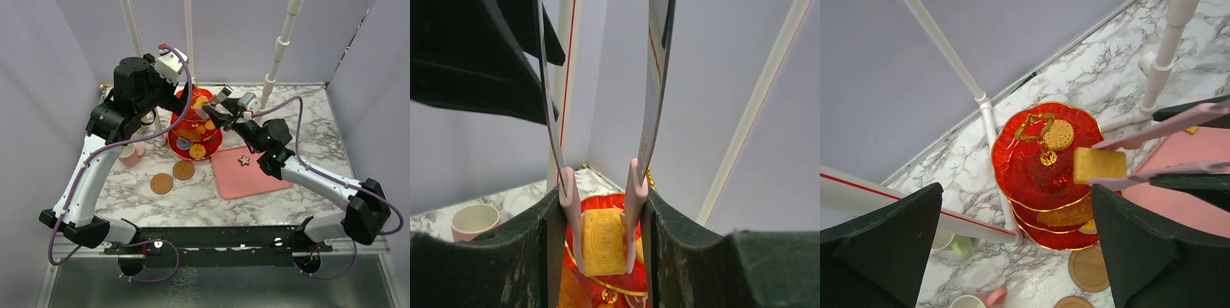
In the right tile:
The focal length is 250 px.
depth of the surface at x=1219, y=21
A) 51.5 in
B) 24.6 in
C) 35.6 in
B

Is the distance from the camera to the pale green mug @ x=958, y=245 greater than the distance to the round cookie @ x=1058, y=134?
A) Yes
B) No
A

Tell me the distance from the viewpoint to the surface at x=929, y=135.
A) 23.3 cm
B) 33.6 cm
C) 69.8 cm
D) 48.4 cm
C

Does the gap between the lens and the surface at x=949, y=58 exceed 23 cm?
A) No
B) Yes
B

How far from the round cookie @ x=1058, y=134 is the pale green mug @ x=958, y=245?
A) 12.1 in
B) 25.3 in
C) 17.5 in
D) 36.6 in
A

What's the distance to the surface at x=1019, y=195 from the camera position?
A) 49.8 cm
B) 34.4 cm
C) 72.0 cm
B

